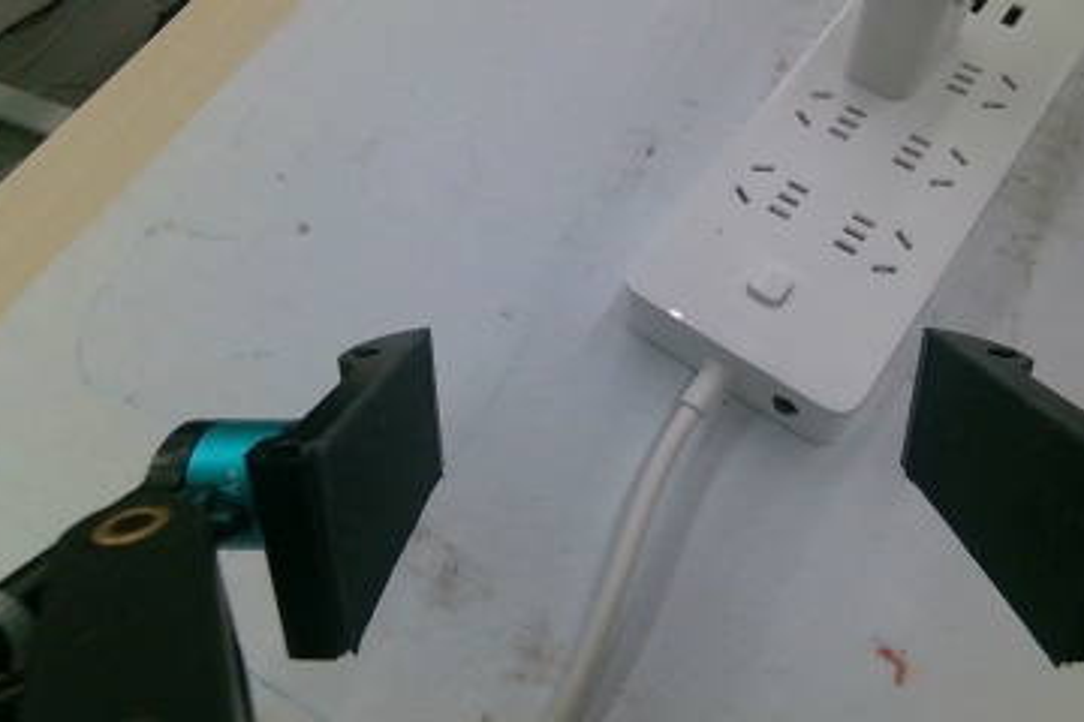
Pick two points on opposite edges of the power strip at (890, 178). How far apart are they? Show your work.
Real span ≈ 8.4 cm
Endpoints: (769, 101), (967, 227)
Apparent span = √((967 - 769)² + (227 - 101)²) = 235 px
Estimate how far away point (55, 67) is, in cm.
130.5
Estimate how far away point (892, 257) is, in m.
0.214
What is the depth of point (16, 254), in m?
0.295
